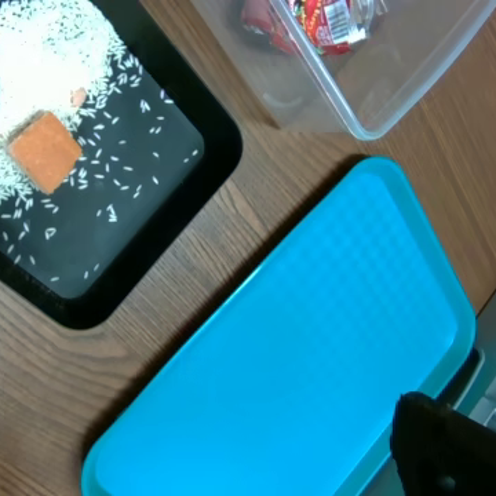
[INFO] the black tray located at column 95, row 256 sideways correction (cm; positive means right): -6.4
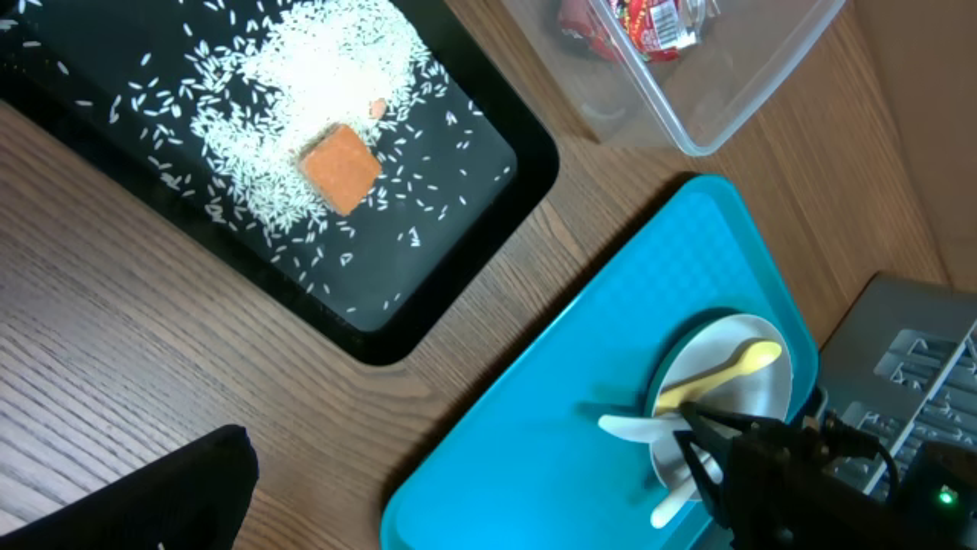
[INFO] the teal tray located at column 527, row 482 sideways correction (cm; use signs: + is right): 3.1
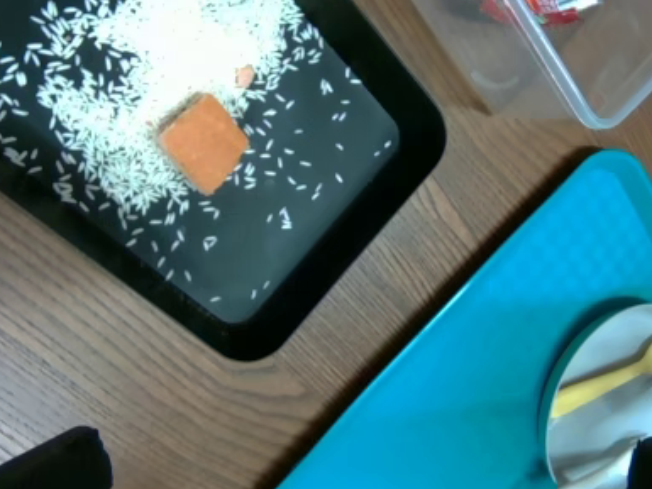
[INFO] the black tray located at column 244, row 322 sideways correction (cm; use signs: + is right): -7.6
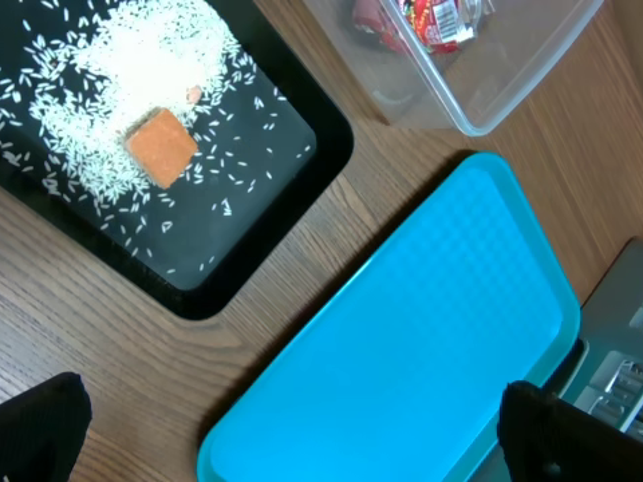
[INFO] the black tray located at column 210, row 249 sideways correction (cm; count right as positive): -6.4
